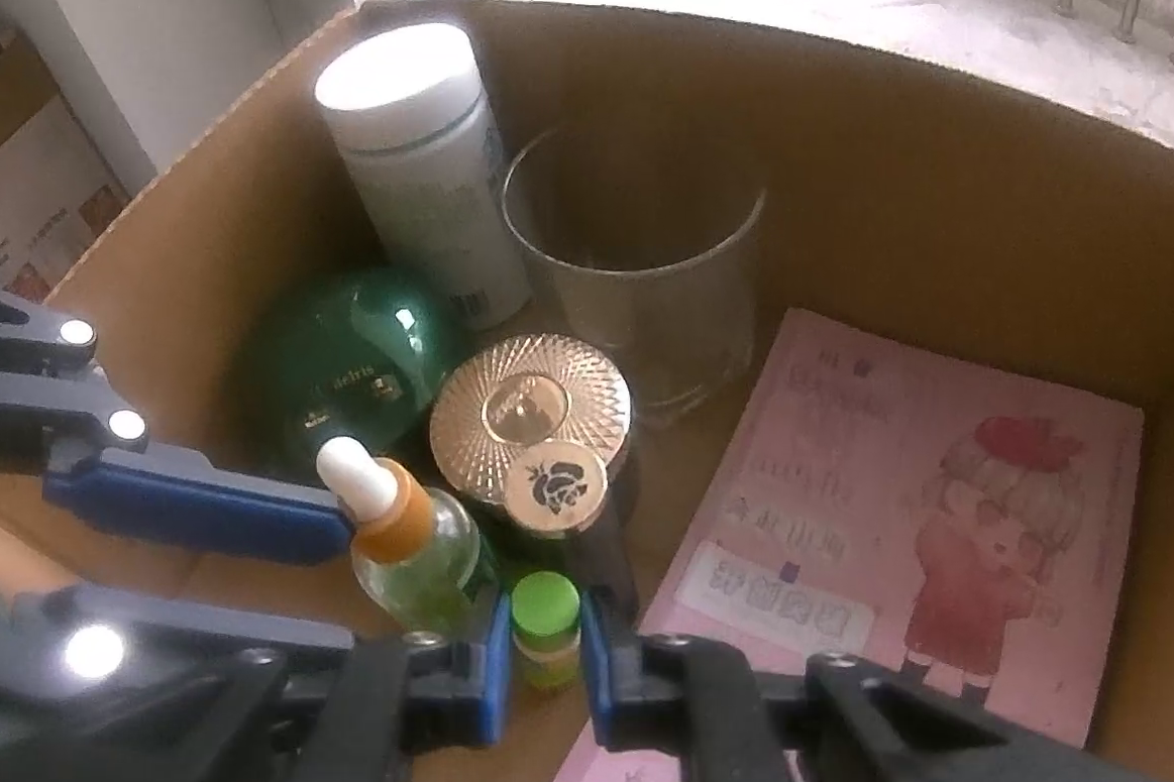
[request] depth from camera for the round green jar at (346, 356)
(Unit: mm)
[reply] 231
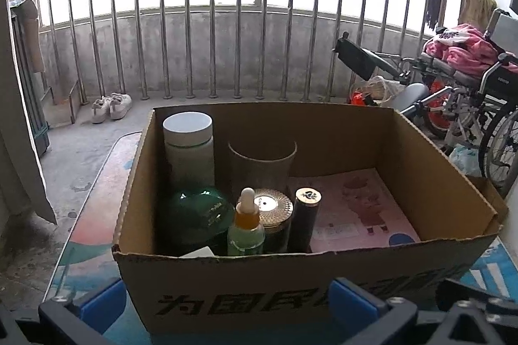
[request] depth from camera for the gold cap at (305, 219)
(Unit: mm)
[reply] 280
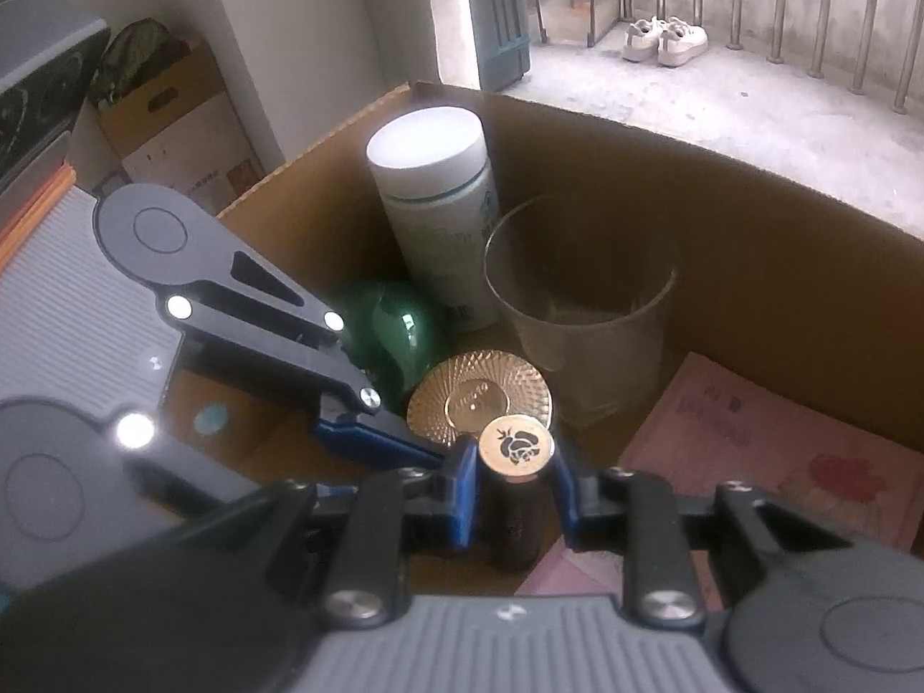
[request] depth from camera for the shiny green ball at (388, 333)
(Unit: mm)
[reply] 244
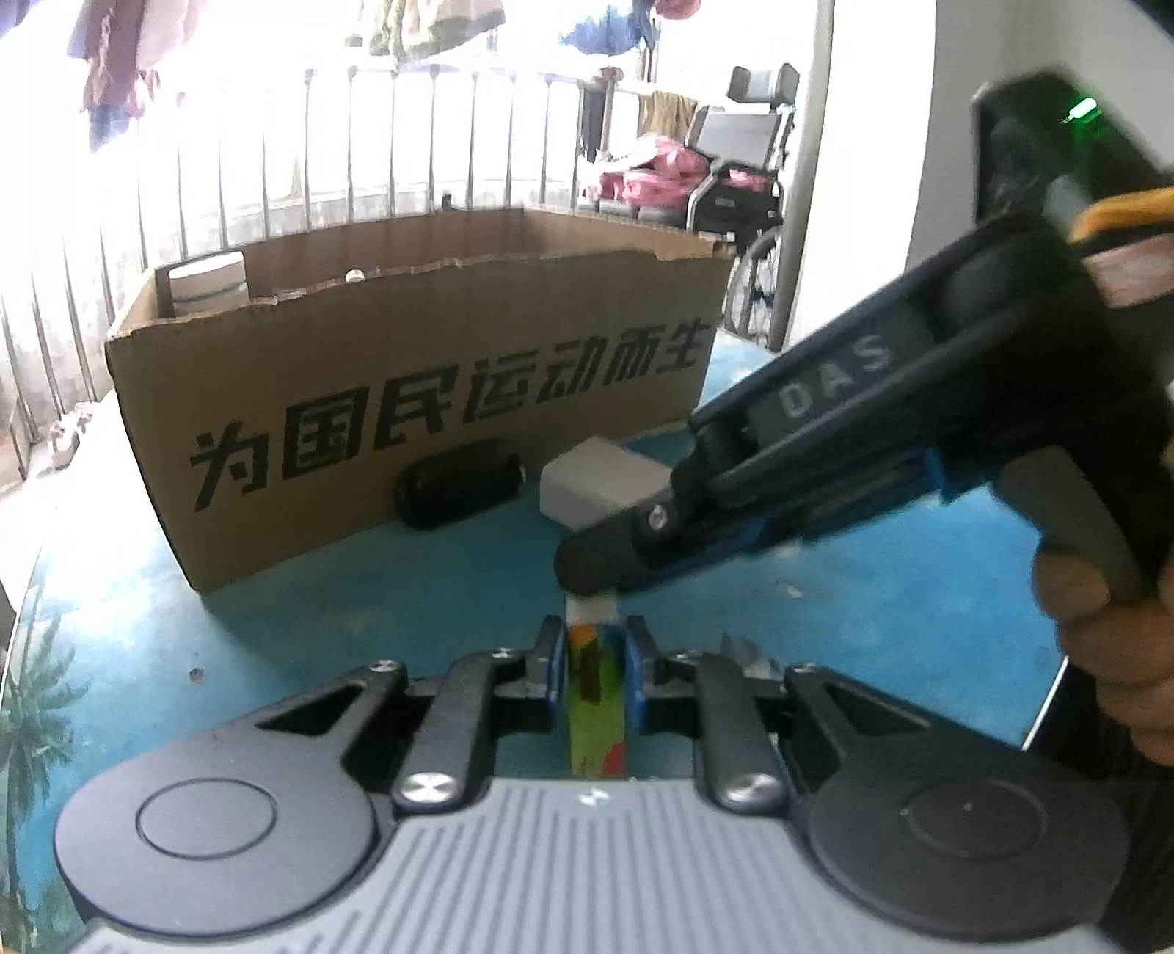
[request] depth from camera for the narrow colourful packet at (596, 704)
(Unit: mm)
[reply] 140
